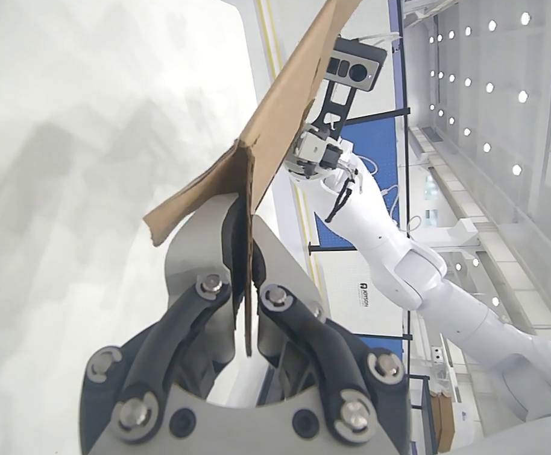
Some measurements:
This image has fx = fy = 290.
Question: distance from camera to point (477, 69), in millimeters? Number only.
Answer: 5129

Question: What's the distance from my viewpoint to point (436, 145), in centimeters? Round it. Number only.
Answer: 617

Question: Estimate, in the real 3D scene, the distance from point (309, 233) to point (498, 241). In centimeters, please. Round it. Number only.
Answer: 357

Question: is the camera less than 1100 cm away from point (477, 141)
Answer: yes

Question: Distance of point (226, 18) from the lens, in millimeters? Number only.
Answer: 488

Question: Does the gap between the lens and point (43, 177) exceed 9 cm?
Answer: yes

